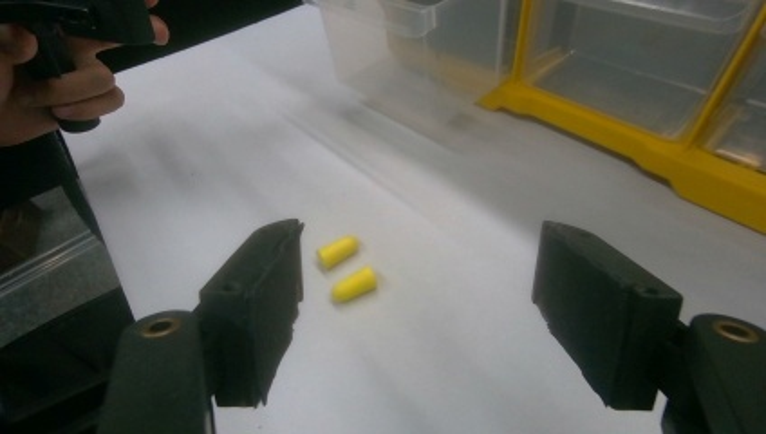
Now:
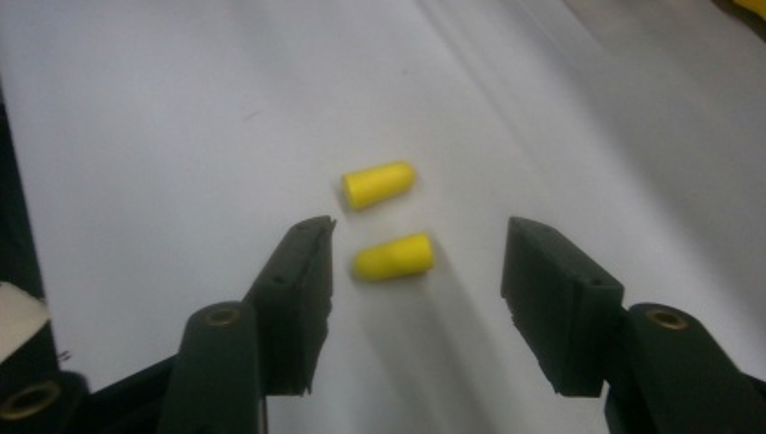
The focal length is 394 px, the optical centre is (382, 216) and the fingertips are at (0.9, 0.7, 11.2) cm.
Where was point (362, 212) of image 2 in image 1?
[331, 269]
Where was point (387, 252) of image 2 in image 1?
[347, 281]
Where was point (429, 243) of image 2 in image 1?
[372, 271]
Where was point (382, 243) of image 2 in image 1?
[346, 282]
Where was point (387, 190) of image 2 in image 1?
[343, 251]
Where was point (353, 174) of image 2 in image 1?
[321, 247]
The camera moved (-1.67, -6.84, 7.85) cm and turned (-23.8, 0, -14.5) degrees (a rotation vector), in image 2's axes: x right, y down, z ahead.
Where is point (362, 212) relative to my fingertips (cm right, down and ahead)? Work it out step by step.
Same point in image 1: (331, 269)
Lens distortion: small
Without the rotation = (331, 269) rotated by (23.8, 0, 14.5) degrees = (338, 88)
Parallax in y = 88 - 212 = -124 px
Pixels from centre = 88 - 216 = -128 px
Depth = (focal length × move down - pixels from centre × move ahead) / parallax = (394 × (-6.84) - (-128) × 7.85) / (-124) = (-2694.96 - (-1004.8)) / (-124) = -1690.16 / (-124) = 13.6 cm
Right of the camera = (x - centre x) × depth / focal length = (362 - 382) × 13.6 / 394 = -0.7 cm
Down from the camera = (y - centre y) × depth / focal length = (212 - 216) × 13.6 / 394 = -0.1 cm
Offset = (right, down, depth) - fingertips = (-0.7, -0.1, 13.6) - (0.9, 0.7, 11.2) = (-1.6, -0.8, 2.4) cm
Between the fingers? no
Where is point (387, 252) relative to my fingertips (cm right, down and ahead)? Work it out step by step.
Same point in image 1: (347, 281)
Lens distortion: small
Without the rotation = (347, 281) rotated by (23.8, 0, 14.5) degrees = (352, 105)
Parallax in y = 105 - 252 = -147 px
Pixels from centre = 105 - 216 = -111 px
Depth = (focal length × move down - pixels from centre × move ahead) / parallax = (394 × (-6.84) - (-111) × 7.85) / (-147) = (-2694.96 - (-871.35)) / (-147) = -1823.61 / (-147) = 12.4 cm
Right of the camera = (x - centre x) × depth / focal length = (387 - 382) × 12.4 / 394 = 0.2 cm
Down from the camera = (y - centre y) × depth / focal length = (252 - 216) × 12.4 / 394 = 1.1 cm
Offset = (right, down, depth) - fingertips = (0.2, 1.1, 12.4) - (0.9, 0.7, 11.2) = (-0.7, 0.4, 1.2) cm
Between the fingers? maybe
